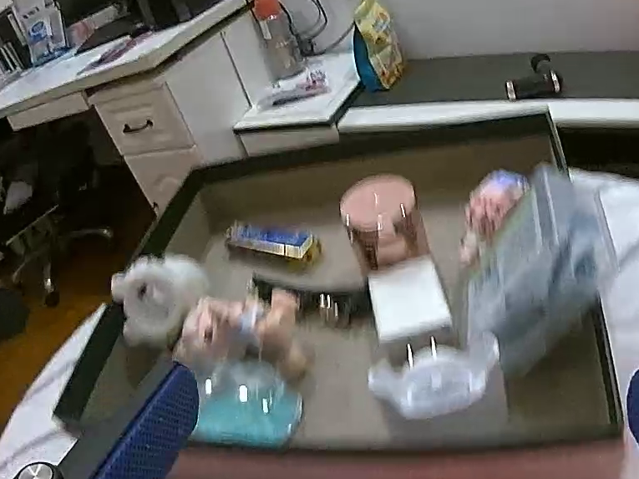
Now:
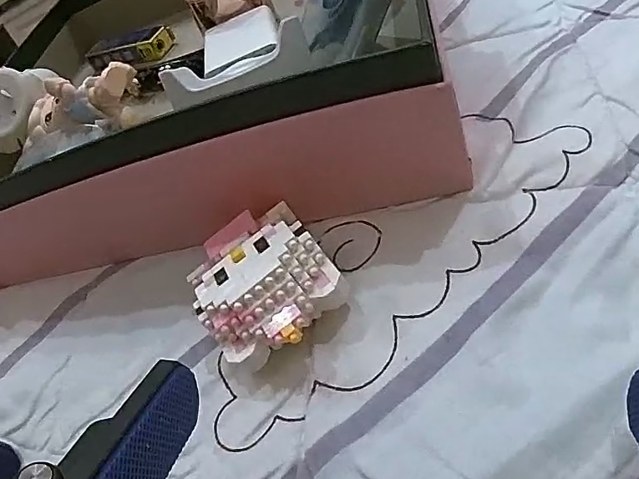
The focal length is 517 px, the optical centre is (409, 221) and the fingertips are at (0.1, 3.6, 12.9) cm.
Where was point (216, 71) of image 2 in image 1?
[397, 346]
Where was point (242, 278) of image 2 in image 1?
out of view
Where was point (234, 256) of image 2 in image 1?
out of view
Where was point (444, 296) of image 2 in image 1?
out of view
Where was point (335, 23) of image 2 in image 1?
[514, 323]
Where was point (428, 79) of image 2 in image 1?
[612, 439]
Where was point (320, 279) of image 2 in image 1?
out of view
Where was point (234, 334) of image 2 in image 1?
out of view
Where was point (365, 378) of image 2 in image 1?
out of view
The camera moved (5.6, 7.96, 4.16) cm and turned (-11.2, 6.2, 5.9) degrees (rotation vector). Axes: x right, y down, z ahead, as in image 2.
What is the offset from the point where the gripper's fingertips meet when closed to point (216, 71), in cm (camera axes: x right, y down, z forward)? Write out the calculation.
Match in image 1: (397, 346)
Lens distortion: too large to triangulate
Estimated depth ≈ 22.2 cm
Right of the camera ≈ -9.0 cm
Down from the camera ≈ -7.0 cm
From the fingertips = (right, down, depth) - fingertips = (-9.0, -7.0, 22.2) - (0.1, 3.6, 12.9) = (-9.1, -10.6, 9.3) cm
Between the fingers? no
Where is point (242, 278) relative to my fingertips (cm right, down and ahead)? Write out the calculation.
Match in image 1: out of view, so can't triangulate
Estimated depth ≈ 14.4 cm
Right of the camera ≈ -4.9 cm
Down from the camera ≈ 1.7 cm
From the fingertips = (right, down, depth) - fingertips = (-4.9, 1.7, 14.4) - (0.1, 3.6, 12.9) = (-5.0, -1.9, 1.5) cm
Between the fingers? no
